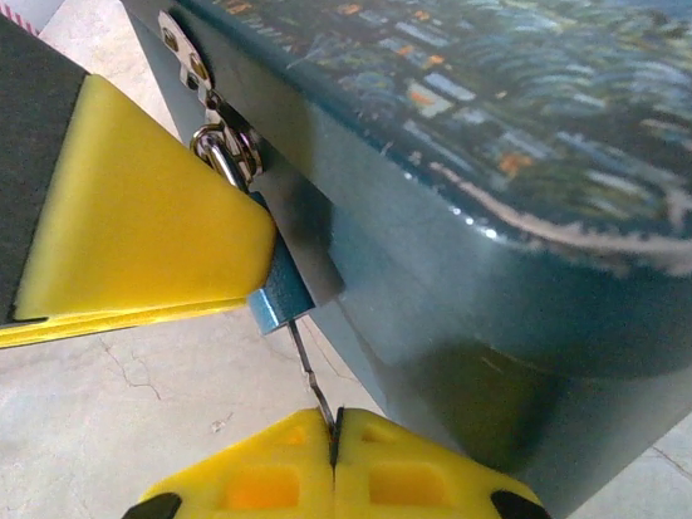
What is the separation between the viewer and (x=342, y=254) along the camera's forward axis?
95mm

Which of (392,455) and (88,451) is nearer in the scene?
(392,455)

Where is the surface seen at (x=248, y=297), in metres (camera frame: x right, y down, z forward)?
(-0.019, 0.007, 0.096)

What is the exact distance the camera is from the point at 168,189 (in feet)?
0.251

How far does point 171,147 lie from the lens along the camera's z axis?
0.076m

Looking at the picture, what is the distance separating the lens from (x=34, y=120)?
6.3 cm

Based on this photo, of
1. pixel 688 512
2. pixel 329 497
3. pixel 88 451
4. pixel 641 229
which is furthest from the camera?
pixel 88 451

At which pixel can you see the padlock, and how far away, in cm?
[271, 304], 9.5 cm

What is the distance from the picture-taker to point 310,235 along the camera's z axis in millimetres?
106

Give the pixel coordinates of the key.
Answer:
[310, 371]

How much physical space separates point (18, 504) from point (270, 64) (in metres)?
0.258

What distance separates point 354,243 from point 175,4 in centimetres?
6.2

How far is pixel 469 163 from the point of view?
50mm

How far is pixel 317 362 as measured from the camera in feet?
0.597

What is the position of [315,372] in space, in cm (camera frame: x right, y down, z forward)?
(-1.1, 4.1, 18.1)

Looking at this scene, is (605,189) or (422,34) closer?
(605,189)

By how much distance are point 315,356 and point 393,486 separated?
111 millimetres

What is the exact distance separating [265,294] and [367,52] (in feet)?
0.160

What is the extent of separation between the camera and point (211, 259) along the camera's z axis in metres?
0.083
